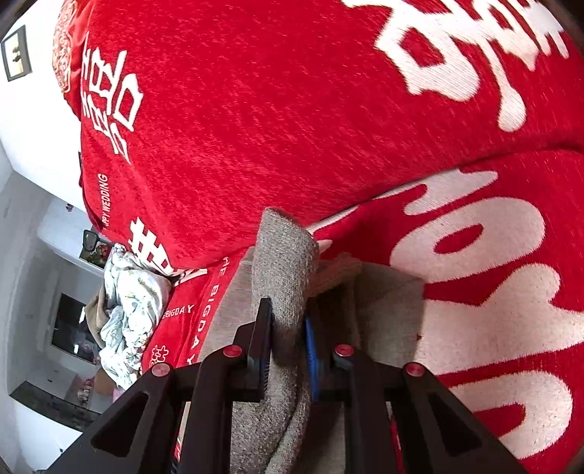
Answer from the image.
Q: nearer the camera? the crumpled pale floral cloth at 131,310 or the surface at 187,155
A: That would be the surface at 187,155.
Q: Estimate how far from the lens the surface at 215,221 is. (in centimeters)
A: About 32.4cm.
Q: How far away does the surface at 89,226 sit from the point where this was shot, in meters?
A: Its depth is about 1.823m.
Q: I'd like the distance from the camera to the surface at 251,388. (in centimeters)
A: The camera is 6.5cm from the surface at 251,388.
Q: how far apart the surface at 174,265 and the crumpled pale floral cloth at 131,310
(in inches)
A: The distance is about 16.0in.
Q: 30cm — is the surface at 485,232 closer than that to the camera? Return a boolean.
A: true
